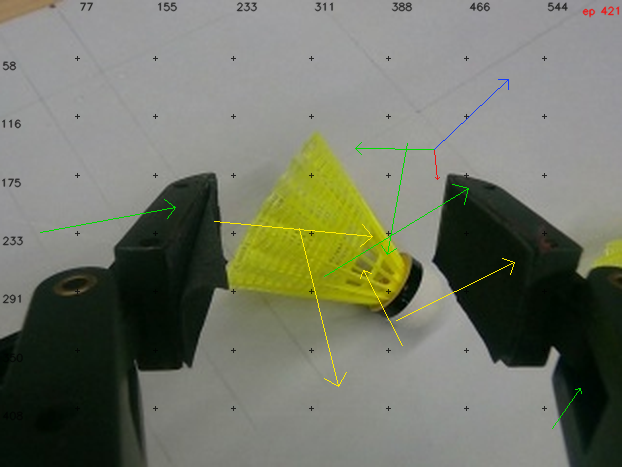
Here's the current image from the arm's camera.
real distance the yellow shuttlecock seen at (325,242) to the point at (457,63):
155 mm
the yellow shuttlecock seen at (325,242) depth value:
137 mm
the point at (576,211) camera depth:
208 mm
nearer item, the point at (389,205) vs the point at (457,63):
The point at (389,205)
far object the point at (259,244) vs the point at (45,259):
The point at (45,259)
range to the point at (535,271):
77 mm
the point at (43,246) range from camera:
171 mm
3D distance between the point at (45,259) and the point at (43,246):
6 mm
